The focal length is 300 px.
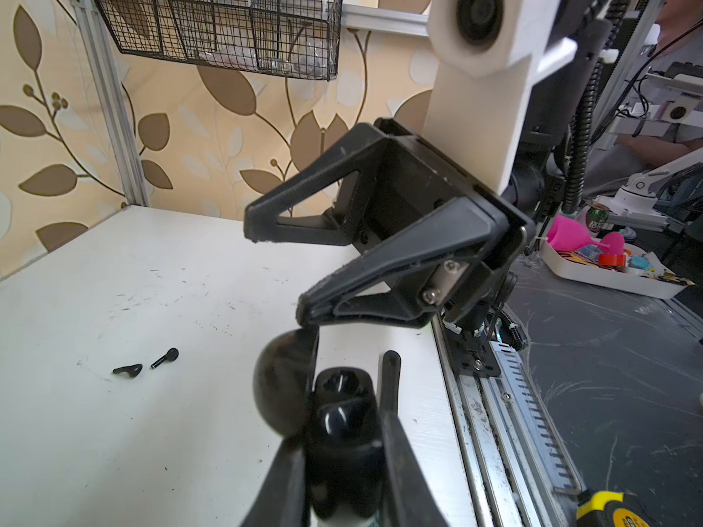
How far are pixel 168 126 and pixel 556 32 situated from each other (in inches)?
31.53

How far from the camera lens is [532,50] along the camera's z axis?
0.10 m

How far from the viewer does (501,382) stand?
0.42 metres

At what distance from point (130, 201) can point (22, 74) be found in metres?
0.30

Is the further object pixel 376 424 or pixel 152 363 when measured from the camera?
pixel 152 363

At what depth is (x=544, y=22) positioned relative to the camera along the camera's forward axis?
0.10m

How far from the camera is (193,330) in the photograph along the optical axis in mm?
426

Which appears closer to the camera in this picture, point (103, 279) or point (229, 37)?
point (103, 279)

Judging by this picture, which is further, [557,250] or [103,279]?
[557,250]

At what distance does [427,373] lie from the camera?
42.1cm

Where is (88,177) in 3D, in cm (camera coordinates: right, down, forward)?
(-57.0, -17.4, 62.3)

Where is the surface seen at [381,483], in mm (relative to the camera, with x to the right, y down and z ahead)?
(7, 51, 73)

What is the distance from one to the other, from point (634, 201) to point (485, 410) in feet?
3.59

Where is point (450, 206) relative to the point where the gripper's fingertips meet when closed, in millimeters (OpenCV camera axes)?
(44, -73, 31)

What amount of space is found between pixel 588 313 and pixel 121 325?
2.664 feet

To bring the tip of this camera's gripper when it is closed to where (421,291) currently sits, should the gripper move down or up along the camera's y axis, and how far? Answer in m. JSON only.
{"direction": "up", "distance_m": 0.038}

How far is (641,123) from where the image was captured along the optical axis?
2.077 ft

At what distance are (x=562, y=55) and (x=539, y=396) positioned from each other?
0.43m

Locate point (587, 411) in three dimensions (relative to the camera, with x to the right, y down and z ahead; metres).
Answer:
(0.317, 0.187, 0.402)

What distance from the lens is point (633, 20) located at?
522 mm

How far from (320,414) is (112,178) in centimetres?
85.6

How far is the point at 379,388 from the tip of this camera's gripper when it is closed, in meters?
0.31

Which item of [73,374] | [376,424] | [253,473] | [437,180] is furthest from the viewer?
[73,374]

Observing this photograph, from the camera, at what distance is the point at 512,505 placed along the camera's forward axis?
302 mm

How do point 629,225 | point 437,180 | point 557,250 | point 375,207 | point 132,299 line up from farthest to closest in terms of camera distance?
point 629,225
point 557,250
point 132,299
point 375,207
point 437,180

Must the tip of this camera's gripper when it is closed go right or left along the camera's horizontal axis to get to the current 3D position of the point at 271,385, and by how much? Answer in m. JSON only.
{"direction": "left", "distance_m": 0.019}

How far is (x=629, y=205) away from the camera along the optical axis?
41.06 inches
